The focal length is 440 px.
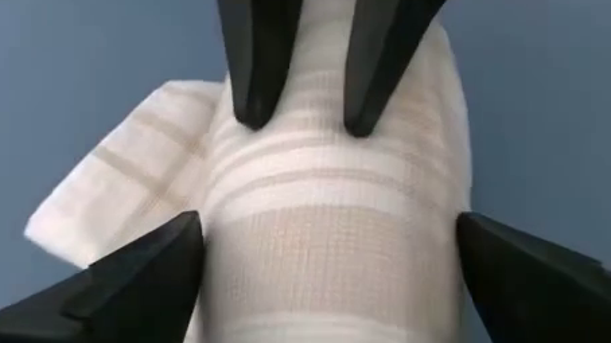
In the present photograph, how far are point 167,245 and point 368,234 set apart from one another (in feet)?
0.14

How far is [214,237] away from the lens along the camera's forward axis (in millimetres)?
105

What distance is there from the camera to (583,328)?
70 mm

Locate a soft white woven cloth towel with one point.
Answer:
(329, 241)

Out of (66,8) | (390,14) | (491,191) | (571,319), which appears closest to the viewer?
(571,319)

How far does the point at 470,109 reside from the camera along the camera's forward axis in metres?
0.20

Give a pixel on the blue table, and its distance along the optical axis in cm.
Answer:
(7, 66), 31.8 cm

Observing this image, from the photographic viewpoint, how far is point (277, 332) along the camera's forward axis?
86mm

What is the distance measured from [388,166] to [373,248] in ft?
0.07

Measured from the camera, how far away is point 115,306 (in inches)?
2.55

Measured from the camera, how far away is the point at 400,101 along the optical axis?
115mm

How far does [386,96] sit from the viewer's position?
10.3cm

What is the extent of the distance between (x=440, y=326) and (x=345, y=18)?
0.285 feet

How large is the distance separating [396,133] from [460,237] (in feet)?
0.10

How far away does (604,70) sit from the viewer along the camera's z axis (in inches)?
7.97

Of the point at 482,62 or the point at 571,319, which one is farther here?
the point at 482,62

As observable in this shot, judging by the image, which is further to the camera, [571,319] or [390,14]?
[390,14]

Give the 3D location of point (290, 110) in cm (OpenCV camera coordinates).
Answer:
(-0.4, -1.6, 11.4)

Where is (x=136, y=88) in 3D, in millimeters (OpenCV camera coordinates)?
(-106, -52, 269)
